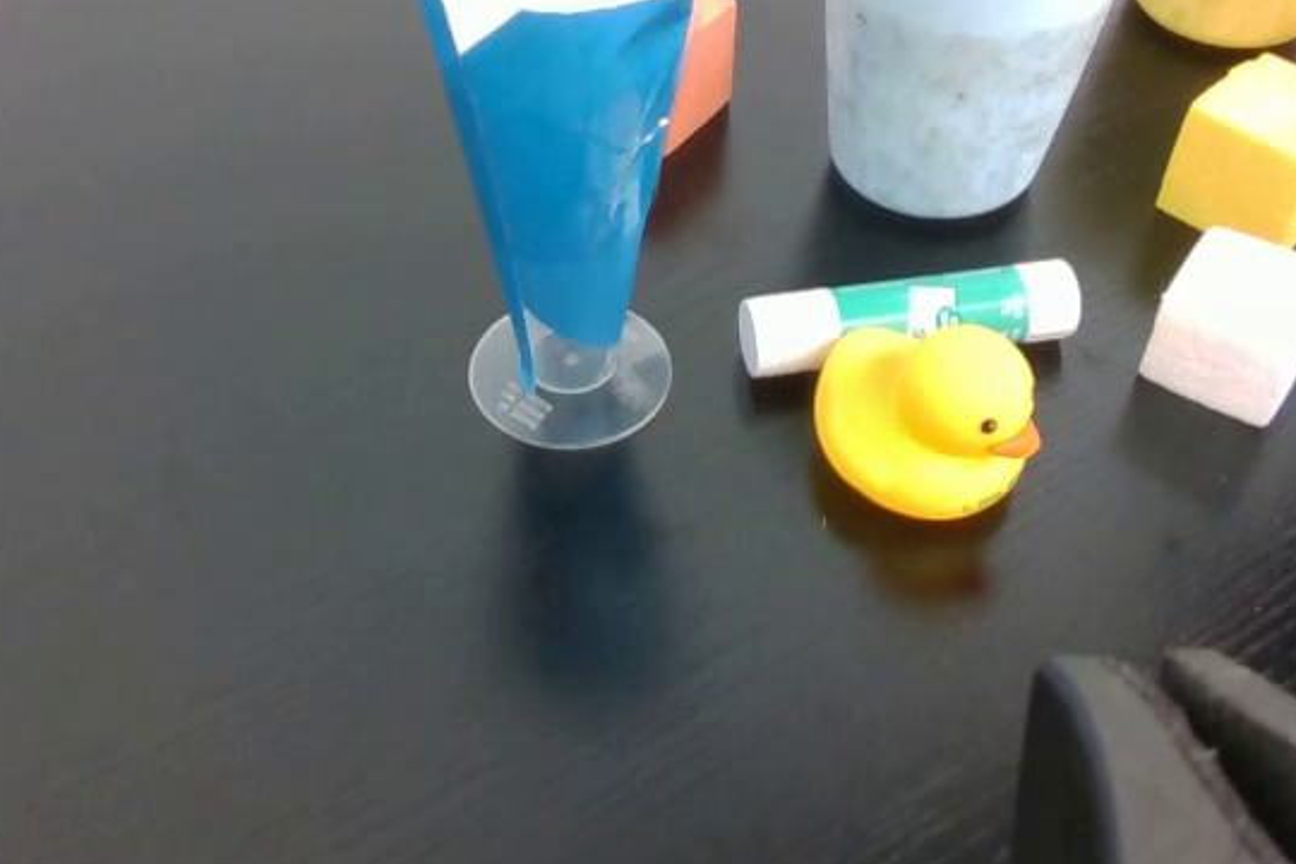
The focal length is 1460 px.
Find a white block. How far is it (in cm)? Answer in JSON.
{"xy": [1246, 303], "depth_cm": 34.8}
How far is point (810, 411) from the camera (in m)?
0.372
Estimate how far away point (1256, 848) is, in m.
0.084
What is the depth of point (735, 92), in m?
0.474
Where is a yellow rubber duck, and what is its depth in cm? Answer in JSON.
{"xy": [922, 423], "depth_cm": 33.3}
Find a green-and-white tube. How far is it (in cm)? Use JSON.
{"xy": [788, 330], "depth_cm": 36.9}
